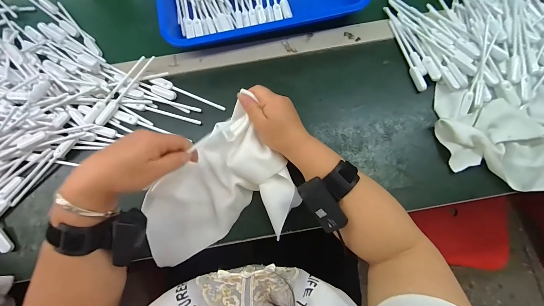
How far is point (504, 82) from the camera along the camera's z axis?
409 mm

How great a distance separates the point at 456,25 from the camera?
44.3 centimetres

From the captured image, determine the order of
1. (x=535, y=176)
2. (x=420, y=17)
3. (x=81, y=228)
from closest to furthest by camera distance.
(x=81, y=228)
(x=535, y=176)
(x=420, y=17)

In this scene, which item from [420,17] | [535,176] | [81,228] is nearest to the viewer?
[81,228]

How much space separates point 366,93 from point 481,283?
3.700 feet

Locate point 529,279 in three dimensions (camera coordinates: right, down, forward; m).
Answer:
(1.026, 0.503, 1.025)

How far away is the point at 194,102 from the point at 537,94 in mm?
553

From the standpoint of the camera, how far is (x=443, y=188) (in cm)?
39.9

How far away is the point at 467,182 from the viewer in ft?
1.307

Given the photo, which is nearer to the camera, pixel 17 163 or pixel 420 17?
pixel 17 163

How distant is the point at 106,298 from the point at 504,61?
68.3 centimetres

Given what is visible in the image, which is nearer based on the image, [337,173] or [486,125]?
[337,173]

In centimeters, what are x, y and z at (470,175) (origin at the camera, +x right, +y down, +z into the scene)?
(30.9, 3.5, 40.0)

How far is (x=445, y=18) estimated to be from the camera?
451 millimetres

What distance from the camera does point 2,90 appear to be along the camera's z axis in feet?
1.405

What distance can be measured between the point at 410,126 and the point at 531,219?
1138 millimetres

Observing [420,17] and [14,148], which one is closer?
[14,148]

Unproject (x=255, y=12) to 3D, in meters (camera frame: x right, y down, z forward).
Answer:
(-0.030, -0.253, 0.463)

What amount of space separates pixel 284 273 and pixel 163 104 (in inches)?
12.92

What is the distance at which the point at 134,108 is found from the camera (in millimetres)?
430

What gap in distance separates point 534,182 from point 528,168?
23 mm

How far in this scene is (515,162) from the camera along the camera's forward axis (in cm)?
39.4

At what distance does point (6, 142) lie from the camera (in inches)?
16.00
